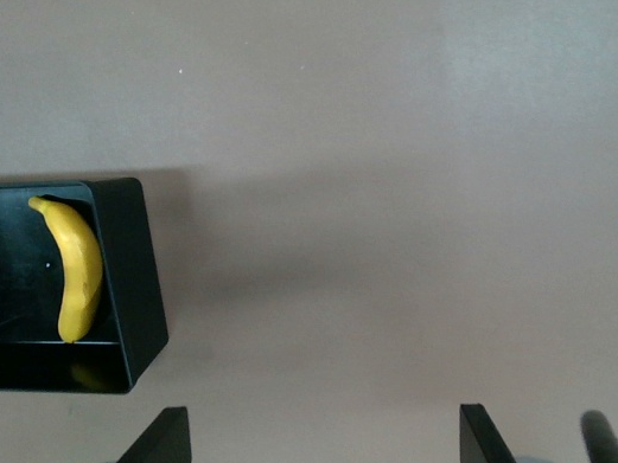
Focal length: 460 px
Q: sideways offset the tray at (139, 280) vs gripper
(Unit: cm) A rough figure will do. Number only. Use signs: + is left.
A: 23
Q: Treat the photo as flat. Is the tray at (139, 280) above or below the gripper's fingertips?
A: above
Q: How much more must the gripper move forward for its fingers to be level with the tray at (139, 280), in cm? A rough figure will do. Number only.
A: 36
